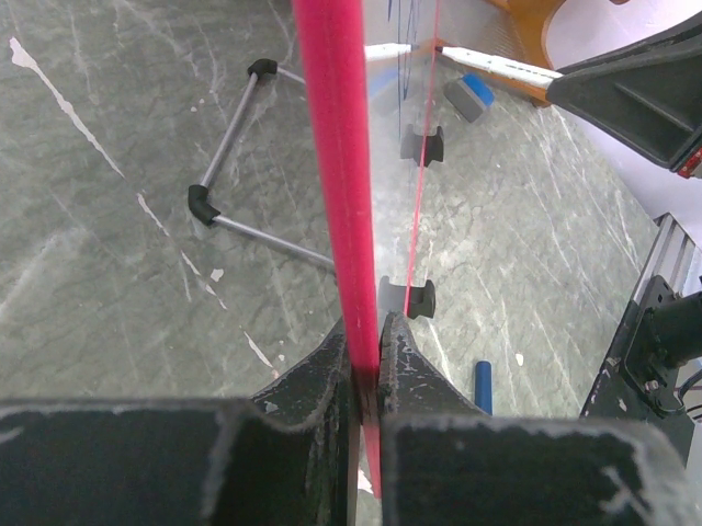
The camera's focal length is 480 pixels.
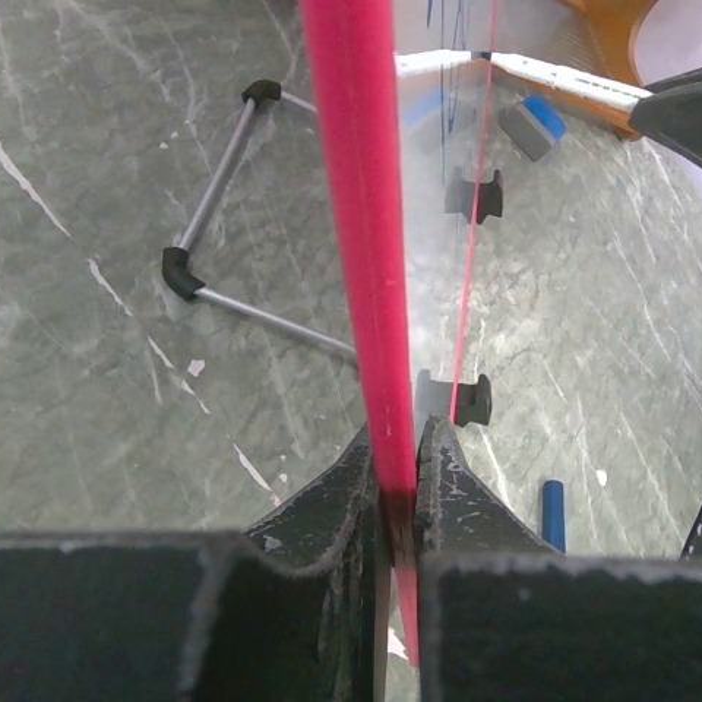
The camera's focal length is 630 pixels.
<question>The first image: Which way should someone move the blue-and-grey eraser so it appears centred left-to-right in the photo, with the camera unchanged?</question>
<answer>left</answer>
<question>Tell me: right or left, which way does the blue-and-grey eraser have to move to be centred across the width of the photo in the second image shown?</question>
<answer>left</answer>
